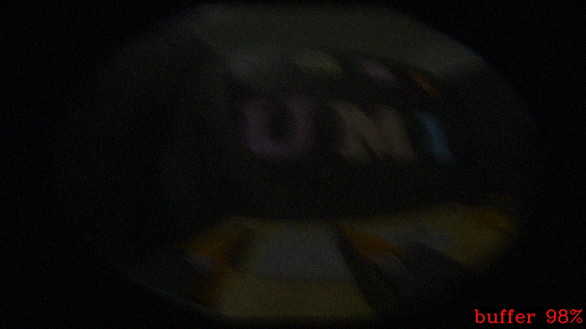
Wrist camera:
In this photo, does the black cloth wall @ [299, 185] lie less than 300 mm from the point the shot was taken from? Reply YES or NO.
NO
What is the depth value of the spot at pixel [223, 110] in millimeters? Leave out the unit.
694
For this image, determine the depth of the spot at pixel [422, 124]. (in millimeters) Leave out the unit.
598
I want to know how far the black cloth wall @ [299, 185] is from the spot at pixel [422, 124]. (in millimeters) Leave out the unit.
703
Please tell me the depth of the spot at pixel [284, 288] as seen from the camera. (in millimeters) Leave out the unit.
219
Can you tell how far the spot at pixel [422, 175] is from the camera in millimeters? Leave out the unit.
554
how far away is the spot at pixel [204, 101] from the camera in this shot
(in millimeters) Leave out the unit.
691
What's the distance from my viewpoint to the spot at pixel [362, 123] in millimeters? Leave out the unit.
661
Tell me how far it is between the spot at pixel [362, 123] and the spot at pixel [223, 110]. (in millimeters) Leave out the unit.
646
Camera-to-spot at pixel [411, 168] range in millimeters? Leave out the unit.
578
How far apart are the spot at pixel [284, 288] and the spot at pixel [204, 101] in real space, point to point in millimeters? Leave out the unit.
901
